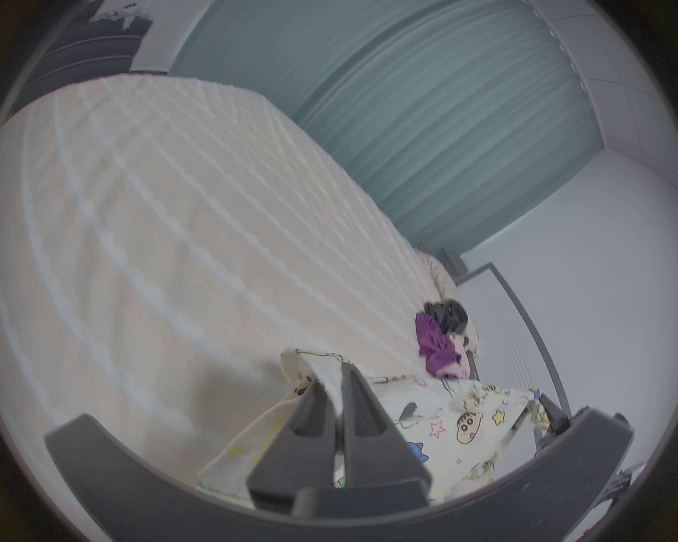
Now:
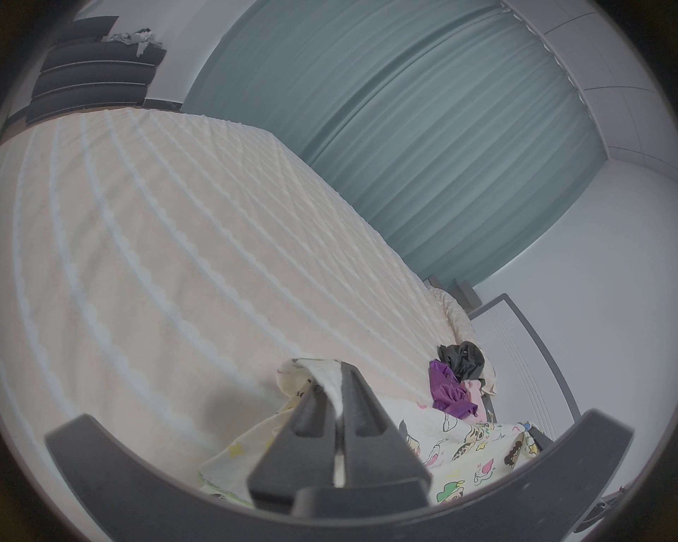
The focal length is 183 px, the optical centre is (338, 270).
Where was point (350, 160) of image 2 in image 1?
[342, 124]
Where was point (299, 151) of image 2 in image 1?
[291, 114]
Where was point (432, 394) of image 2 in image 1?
[419, 343]
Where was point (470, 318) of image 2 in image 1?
[456, 284]
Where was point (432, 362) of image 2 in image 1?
[418, 314]
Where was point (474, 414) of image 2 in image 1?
[458, 363]
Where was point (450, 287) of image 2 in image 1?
[438, 254]
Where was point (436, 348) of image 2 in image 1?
[422, 304]
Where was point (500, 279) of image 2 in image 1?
[487, 249]
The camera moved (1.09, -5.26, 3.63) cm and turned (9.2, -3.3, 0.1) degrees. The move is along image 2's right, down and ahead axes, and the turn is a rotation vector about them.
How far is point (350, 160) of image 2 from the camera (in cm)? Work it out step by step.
In image 1: (342, 124)
Lens distortion: too large to triangulate
Depth ≈ 116.8 cm
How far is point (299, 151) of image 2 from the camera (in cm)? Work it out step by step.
In image 1: (291, 114)
Lens distortion: too large to triangulate
Depth ≈ 118.9 cm
